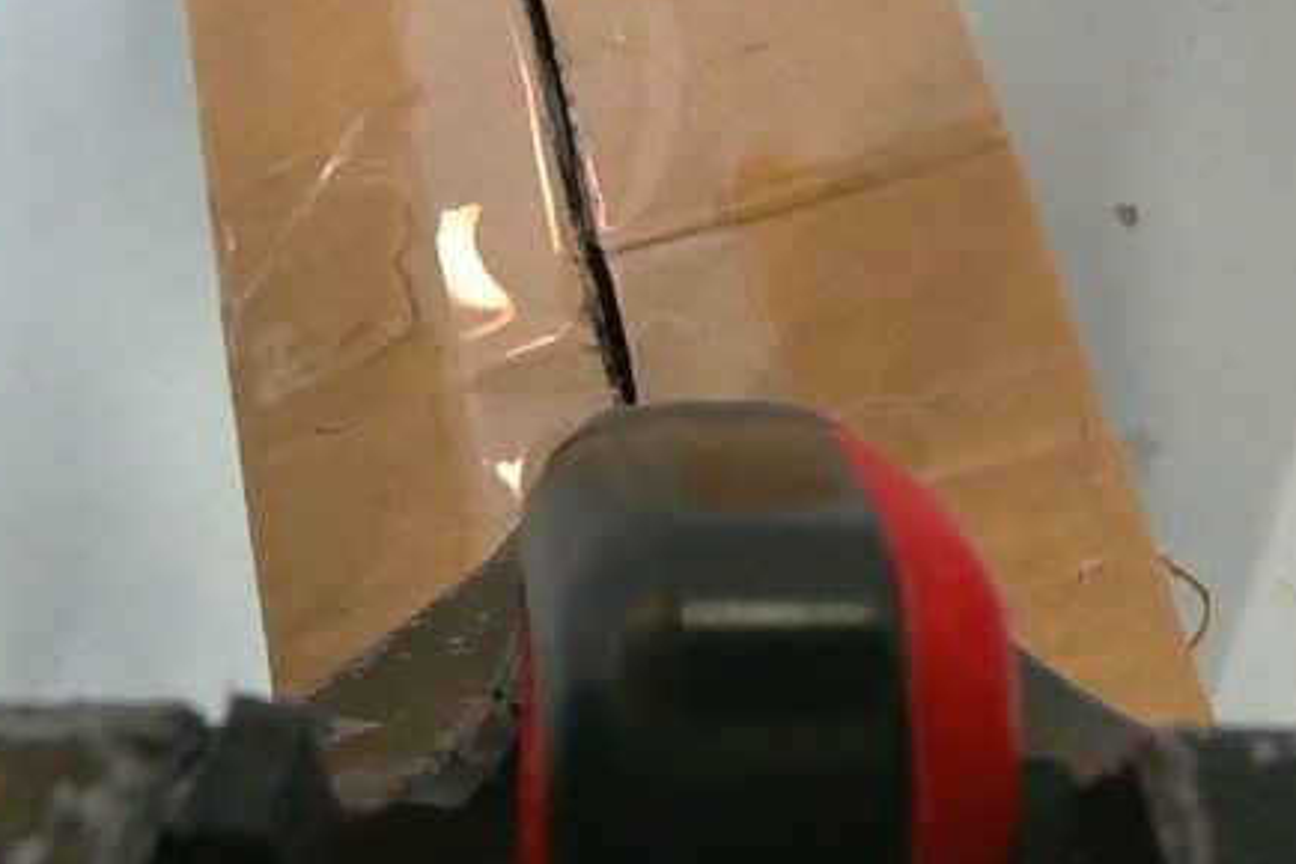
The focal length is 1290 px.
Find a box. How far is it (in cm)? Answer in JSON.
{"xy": [615, 165], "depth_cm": 21.8}
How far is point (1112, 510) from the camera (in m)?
0.19
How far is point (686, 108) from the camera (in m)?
0.22
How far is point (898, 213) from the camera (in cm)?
20.7
